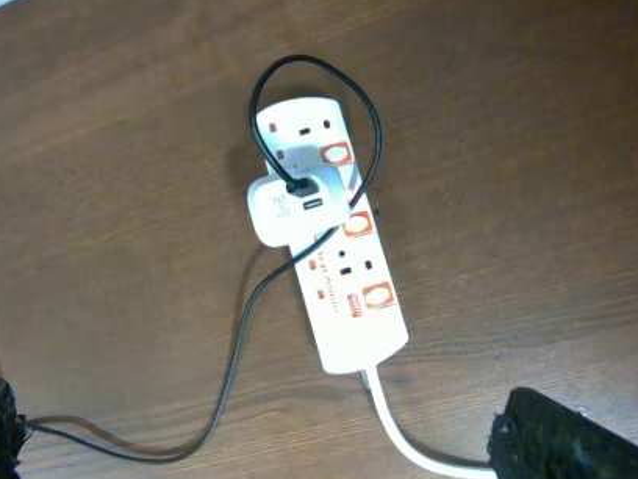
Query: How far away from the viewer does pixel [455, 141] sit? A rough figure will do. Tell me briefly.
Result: I'd say 16 inches.
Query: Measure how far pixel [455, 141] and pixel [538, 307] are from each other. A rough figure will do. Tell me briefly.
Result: ~5 inches
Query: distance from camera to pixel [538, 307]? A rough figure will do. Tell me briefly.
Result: 15 inches from the camera.
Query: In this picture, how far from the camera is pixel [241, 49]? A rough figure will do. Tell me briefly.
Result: Approximately 16 inches.
